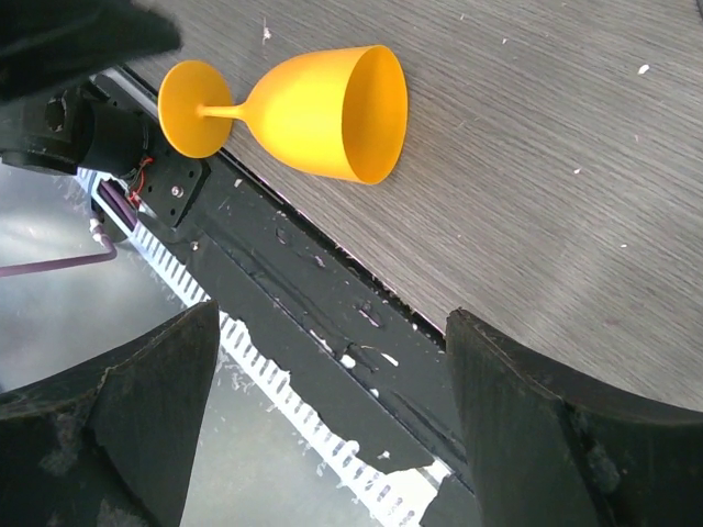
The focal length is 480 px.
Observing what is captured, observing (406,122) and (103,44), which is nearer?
(103,44)

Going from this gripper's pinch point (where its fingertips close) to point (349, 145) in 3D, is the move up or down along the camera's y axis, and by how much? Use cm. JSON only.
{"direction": "up", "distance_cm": 9.0}

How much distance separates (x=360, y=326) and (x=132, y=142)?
0.274 m

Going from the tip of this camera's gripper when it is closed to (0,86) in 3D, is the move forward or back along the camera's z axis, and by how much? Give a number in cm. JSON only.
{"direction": "forward", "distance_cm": 3.9}

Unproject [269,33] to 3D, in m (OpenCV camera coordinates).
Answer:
(-0.068, -0.191, 0.391)

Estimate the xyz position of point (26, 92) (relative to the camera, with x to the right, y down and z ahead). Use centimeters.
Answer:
(-13.7, -7.2, 19.4)

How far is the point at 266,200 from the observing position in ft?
1.278

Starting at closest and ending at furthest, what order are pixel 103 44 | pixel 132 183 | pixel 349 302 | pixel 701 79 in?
1. pixel 103 44
2. pixel 701 79
3. pixel 349 302
4. pixel 132 183

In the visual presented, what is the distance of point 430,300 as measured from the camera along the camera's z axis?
32.0cm

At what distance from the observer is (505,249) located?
0.975 ft

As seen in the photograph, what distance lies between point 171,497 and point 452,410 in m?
0.231

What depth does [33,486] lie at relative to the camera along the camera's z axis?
6.0 cm

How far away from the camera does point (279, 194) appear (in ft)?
1.261

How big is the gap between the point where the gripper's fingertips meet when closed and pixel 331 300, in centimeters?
20.8

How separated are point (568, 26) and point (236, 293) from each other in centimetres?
30.3

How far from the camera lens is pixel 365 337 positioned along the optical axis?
1.122ft

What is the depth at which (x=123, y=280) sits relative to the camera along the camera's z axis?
1.552 ft

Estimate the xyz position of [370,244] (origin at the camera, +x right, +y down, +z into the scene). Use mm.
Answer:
(13, -14, 342)

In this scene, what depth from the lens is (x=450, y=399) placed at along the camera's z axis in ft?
1.021

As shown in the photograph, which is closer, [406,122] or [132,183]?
[406,122]

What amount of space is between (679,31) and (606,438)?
280 mm

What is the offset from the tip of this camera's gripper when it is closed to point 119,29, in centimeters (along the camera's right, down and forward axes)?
(-9.0, -11.6, 4.5)

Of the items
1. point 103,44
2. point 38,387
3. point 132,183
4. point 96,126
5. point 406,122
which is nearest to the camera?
point 38,387

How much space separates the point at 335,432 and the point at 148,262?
0.811 feet

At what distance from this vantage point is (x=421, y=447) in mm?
318

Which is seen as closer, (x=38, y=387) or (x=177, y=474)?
(x=38, y=387)

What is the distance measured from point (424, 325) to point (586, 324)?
0.100 m
